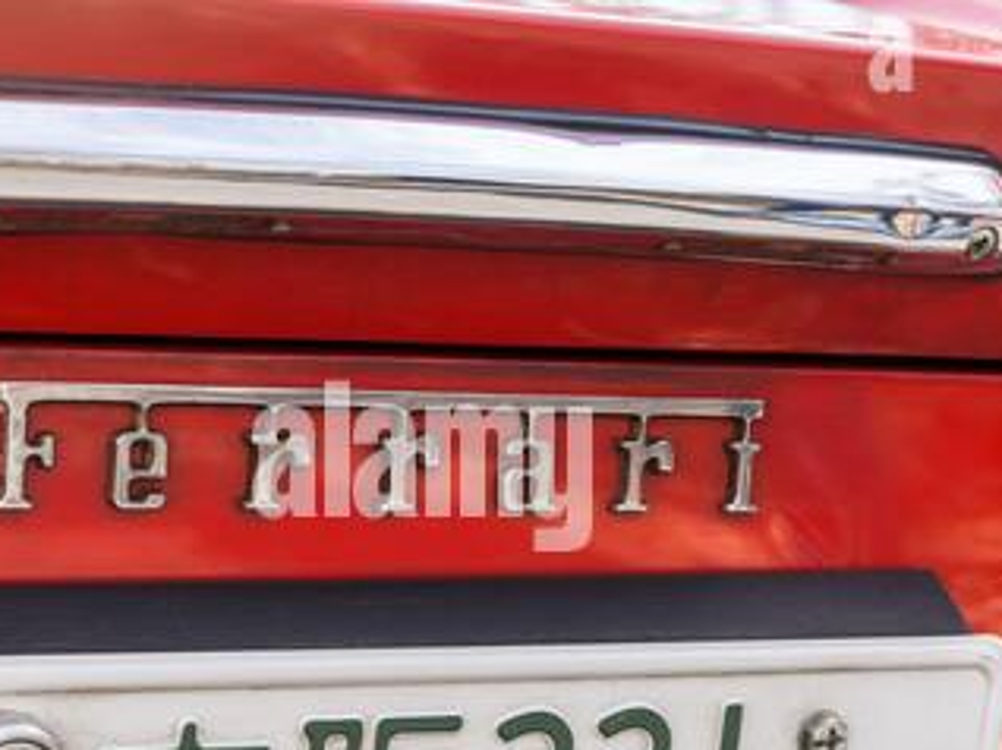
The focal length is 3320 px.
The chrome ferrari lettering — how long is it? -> 8 inches
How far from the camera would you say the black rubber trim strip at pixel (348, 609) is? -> 35 inches
